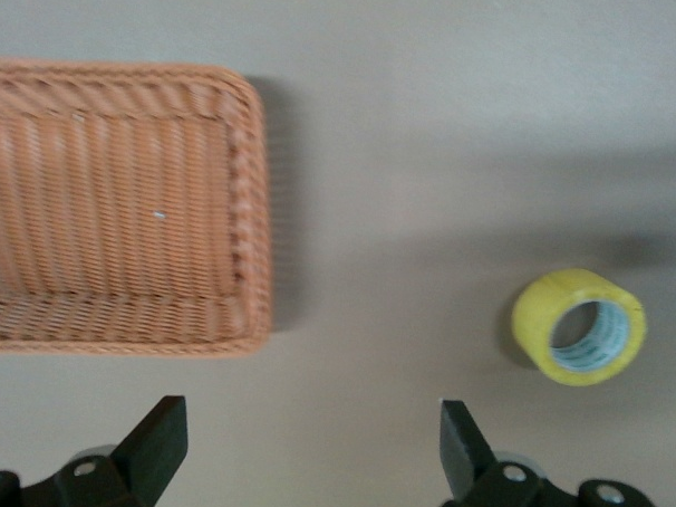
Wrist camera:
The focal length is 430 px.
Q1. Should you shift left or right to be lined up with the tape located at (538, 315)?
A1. right

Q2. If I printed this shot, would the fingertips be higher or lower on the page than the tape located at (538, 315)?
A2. lower

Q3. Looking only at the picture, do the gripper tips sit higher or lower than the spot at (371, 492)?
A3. higher

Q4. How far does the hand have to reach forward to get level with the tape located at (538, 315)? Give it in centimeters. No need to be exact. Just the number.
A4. 25

